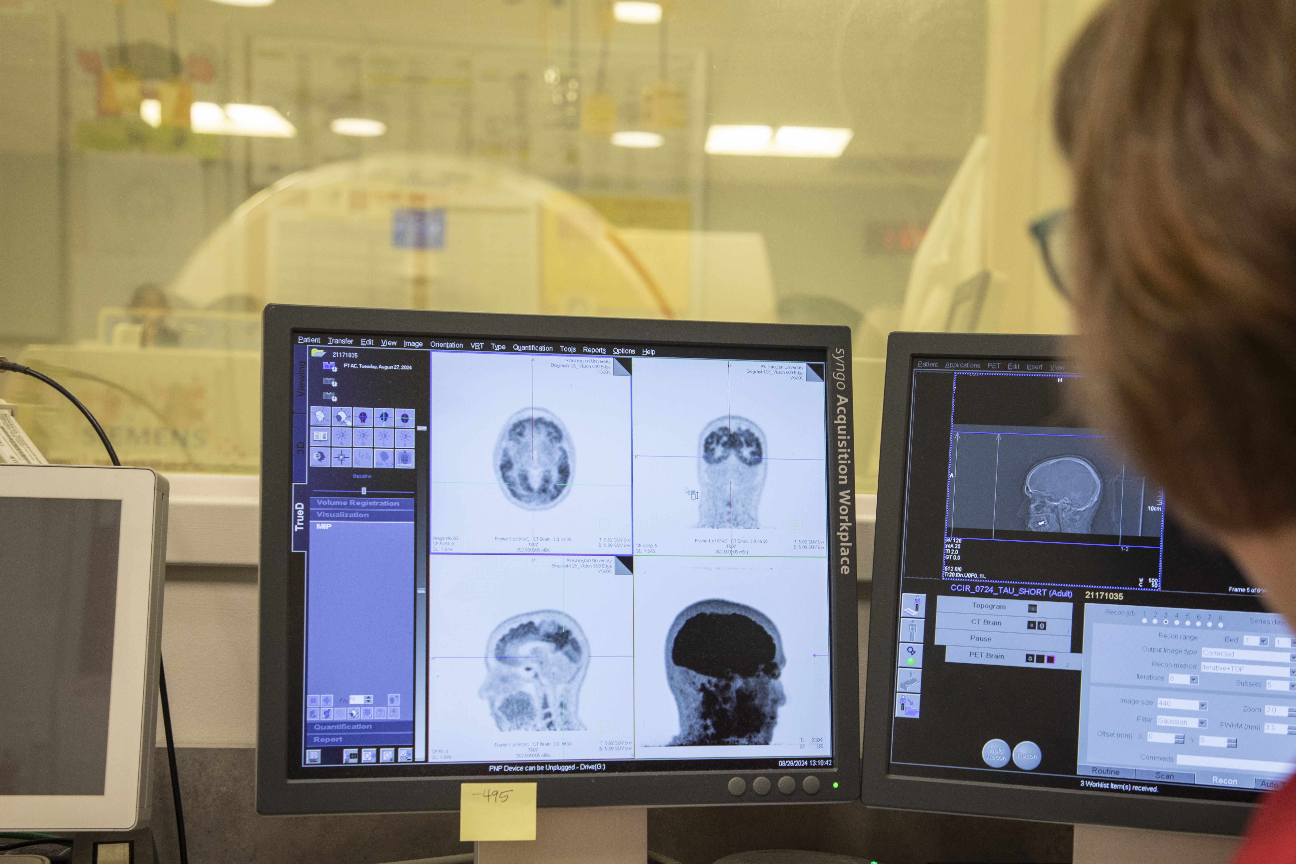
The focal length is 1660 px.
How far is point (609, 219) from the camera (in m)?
1.55
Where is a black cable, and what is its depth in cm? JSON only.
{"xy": [161, 664], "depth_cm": 124.4}
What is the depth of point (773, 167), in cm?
154.0
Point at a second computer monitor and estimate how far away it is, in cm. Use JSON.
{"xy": [1057, 617], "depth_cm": 112.9}
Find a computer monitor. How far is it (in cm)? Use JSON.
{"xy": [555, 561], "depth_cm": 112.7}
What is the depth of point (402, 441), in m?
1.11
